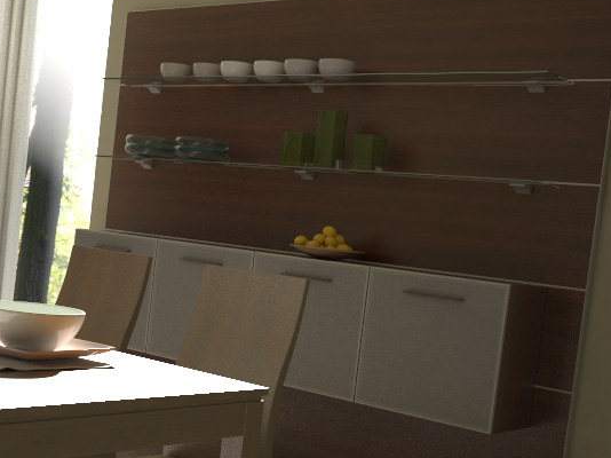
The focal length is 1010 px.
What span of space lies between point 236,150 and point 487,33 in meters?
1.41

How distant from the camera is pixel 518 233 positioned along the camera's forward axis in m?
4.21

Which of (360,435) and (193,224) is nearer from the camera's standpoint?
(360,435)

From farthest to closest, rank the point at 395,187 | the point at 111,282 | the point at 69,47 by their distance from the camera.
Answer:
1. the point at 69,47
2. the point at 395,187
3. the point at 111,282

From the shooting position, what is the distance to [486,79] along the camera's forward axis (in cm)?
421

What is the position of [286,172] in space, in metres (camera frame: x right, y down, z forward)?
(-0.09, -0.27, 4.93)

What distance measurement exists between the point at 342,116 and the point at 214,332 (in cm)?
196

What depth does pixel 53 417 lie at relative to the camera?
1.74m

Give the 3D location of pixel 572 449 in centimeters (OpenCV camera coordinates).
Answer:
(105, 87, 405)

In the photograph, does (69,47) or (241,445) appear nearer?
(241,445)

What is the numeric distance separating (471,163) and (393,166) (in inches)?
15.1

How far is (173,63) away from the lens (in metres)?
5.13

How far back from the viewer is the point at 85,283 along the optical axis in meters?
3.18

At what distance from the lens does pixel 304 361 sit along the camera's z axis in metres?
4.36

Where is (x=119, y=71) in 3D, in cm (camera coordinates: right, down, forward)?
(-105, -89, 574)

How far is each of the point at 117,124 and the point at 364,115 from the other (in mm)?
1636

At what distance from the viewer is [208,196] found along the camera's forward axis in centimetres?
522

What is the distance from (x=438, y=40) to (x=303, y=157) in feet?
2.53

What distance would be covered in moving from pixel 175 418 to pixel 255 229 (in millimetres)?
3053

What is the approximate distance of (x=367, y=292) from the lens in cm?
420

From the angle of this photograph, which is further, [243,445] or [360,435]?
[360,435]

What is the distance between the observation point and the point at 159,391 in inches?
78.8

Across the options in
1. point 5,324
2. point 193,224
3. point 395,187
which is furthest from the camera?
point 193,224
